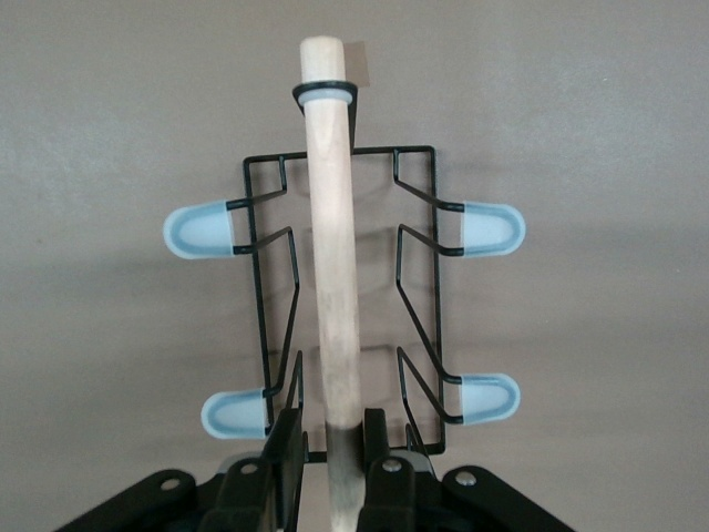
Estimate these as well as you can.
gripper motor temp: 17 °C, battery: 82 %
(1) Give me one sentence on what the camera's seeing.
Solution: A black gripper is at the bottom of the view, in front of a pale wooden rod and a black wire rack with light blue tips against a plain grey-beige surface.
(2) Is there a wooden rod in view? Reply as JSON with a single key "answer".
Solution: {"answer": "yes"}
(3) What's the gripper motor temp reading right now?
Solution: 17 °C
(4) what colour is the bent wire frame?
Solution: The wire frame is black.
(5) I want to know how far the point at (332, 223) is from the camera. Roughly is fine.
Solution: 136mm
